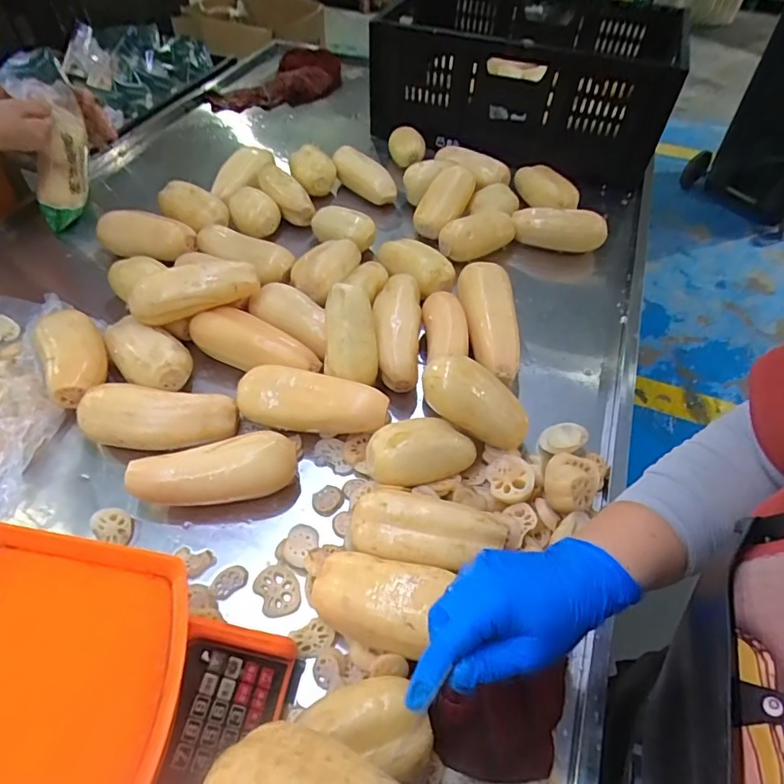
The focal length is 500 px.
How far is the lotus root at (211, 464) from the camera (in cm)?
55.5
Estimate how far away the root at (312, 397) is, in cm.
61.1
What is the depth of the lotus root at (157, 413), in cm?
59.1
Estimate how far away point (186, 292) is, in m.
0.635
